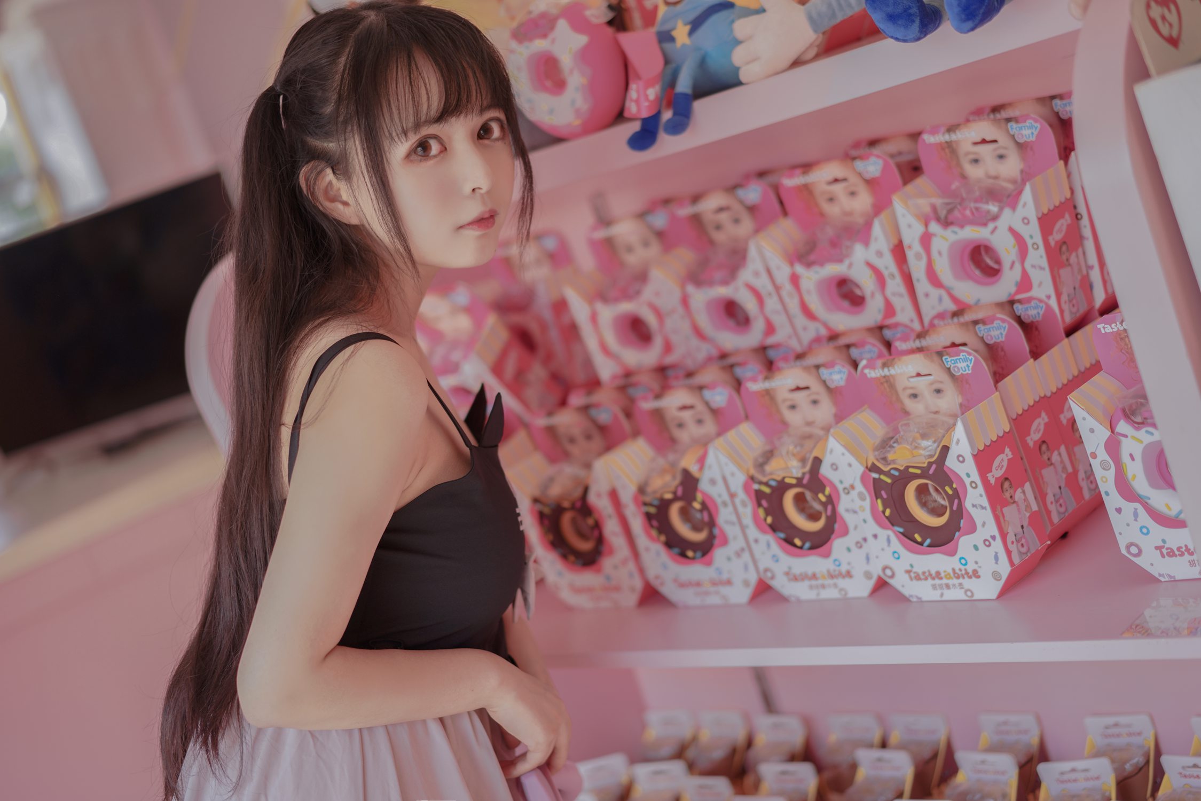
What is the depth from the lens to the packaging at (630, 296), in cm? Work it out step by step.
Opposite edges: (653, 207), (690, 369)
Actual span across the line of sight ≈ 19.8 cm
Apparent span = √((690 − 653)² + (369 − 207)²) = 166 px
Focal length ≈ 1830 px
Depth = focal length × actual span ÷ apparent span = 1830 × 19.8 ÷ 166 = 218.3 cm
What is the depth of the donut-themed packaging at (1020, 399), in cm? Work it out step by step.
Opposite edges: (959, 311), (1099, 504)
Actual span across the line of sight ≈ 23.4 cm
Apparent span = √((1099 − 959)² + (504 − 311)²) = 238 px
Depth = focal length × actual span ÷ apparent span = 1830 × 23.4 ÷ 238 = 179.9 cm
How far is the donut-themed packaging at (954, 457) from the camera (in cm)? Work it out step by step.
Opposite edges: (892, 356), (977, 598)
Actual span across the line of sight ≈ 24.2 cm
Apparent span = √((977 − 892)² + (598 − 356)²) = 256 px
Depth = focal length × actual span ÷ apparent span = 1830 × 24.2 ÷ 256 = 173.0 cm
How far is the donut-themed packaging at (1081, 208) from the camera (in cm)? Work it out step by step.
Opposite edges: (979, 106), (1115, 309)
Actual span across the line of sight ≈ 25.0 cm
Apparent span = √((1115 − 979)² + (309 − 106)²) = 244 px
Depth = focal length × actual span ÷ apparent span = 1830 × 25.0 ÷ 244 = 187.5 cm
